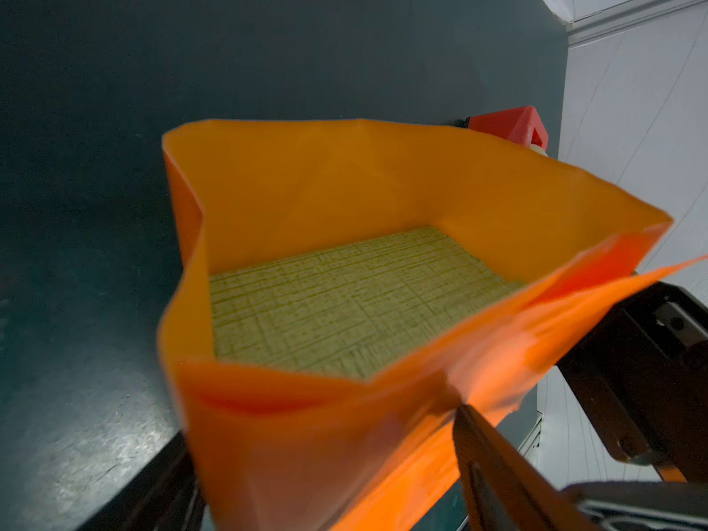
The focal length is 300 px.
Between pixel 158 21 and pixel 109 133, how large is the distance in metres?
0.054

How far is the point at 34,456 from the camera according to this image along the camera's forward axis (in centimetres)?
12.2

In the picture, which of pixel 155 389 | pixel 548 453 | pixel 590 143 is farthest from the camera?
pixel 548 453

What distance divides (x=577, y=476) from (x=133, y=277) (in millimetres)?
895

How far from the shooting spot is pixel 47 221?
0.115 meters

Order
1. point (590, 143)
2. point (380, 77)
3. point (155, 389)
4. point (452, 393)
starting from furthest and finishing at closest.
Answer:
point (590, 143), point (380, 77), point (155, 389), point (452, 393)

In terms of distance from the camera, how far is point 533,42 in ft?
1.432

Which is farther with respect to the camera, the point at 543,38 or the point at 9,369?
the point at 543,38

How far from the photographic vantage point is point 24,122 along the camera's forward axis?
4.18 inches

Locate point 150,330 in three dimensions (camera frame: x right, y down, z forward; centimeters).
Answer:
(-10.4, 3.1, 14.6)

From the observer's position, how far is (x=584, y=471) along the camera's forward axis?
662 mm

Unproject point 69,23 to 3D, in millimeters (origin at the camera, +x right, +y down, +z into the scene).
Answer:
(-114, -91, 111)

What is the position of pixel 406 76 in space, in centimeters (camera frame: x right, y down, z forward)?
(4.4, -15.0, 25.3)

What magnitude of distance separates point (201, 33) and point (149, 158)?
2.56 inches

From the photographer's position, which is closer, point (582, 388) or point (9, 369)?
point (9, 369)

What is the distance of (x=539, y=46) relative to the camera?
0.452m

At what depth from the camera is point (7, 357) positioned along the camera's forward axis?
0.112 m

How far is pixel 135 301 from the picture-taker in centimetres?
14.0

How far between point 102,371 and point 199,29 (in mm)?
163

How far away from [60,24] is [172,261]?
0.322ft

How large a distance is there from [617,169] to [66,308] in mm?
739

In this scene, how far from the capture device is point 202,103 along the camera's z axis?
0.148m

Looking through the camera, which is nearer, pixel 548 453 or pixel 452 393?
pixel 452 393
